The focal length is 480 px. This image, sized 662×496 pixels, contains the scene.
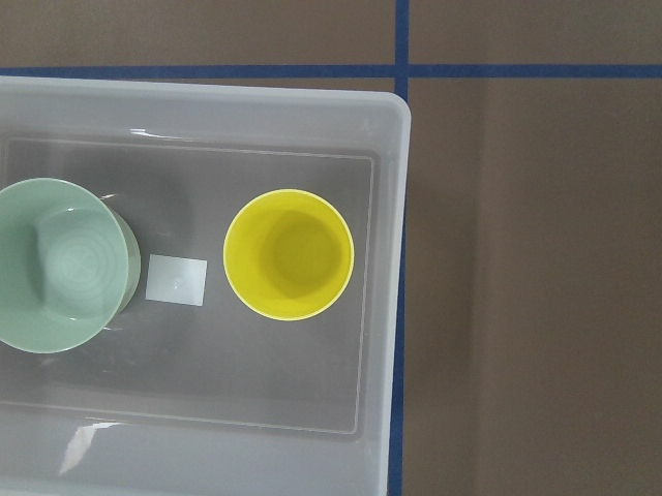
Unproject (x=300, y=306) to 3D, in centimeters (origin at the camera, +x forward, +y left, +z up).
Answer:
(31.4, 2.0, -3.6)

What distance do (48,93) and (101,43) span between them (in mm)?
114

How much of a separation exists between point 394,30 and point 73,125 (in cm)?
25.1

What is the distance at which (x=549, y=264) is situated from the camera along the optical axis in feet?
1.154

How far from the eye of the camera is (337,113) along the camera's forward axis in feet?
0.938

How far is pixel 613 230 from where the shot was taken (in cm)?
35.0

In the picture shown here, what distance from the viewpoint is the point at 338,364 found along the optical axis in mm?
360

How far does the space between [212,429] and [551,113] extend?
34.6 centimetres

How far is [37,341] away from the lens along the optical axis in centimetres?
33.8

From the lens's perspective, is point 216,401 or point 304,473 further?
point 216,401

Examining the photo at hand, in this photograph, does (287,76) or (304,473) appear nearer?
(304,473)

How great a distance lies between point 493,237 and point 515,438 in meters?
0.149

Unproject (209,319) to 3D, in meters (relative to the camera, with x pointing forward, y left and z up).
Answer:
(0.366, 0.093, -0.053)

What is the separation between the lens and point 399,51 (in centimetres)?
36.1

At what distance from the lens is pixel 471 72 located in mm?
357

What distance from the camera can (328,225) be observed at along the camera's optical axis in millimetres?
342

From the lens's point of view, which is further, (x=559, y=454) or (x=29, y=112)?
(x=559, y=454)

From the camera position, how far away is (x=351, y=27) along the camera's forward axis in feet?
1.191

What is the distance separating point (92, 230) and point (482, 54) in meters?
0.324

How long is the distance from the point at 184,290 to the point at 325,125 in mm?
165

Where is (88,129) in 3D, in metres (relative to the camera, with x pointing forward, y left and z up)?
(0.366, 0.185, 0.092)
